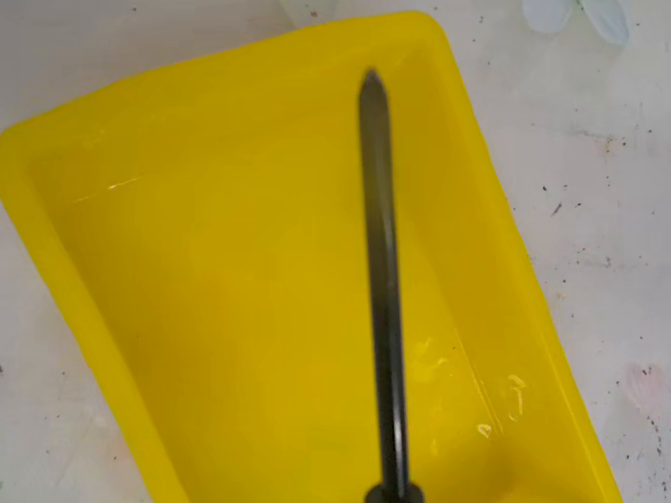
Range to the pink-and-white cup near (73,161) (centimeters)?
No pink-and-white cup visible
Point to the bright yellow low-walled plastic bin.
(142,316)
